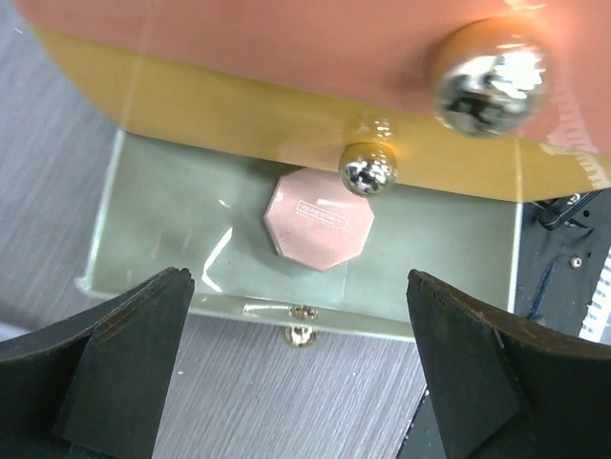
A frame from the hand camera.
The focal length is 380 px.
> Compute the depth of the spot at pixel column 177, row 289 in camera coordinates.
Approximately 13.5 cm
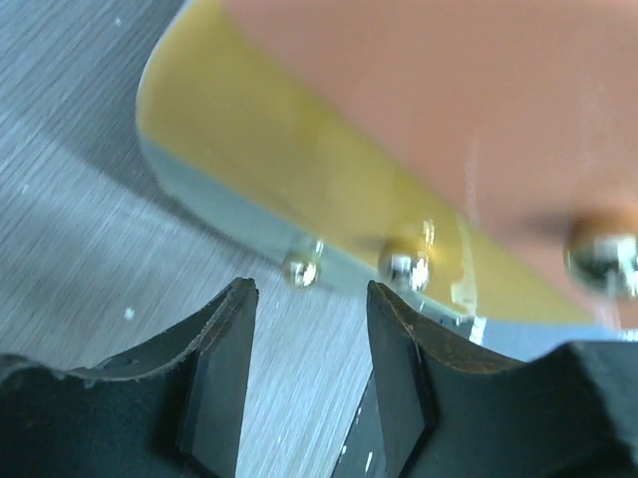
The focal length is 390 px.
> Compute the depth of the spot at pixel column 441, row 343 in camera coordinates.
Approximately 8.7 cm
